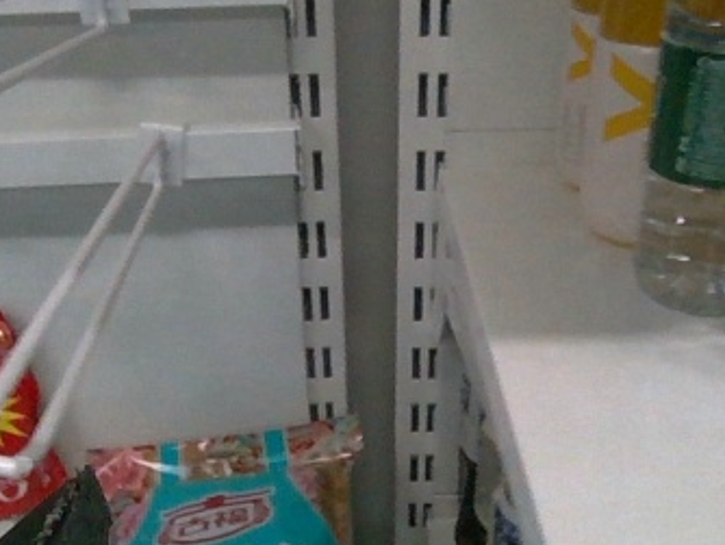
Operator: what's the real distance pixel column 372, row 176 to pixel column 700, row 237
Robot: ~10.0 inches.
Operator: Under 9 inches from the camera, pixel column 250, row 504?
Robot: No.
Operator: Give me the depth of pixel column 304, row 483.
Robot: ~23.2 inches.
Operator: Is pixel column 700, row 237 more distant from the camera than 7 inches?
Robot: Yes.
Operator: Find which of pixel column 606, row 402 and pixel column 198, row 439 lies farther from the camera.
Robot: Pixel column 198, row 439.
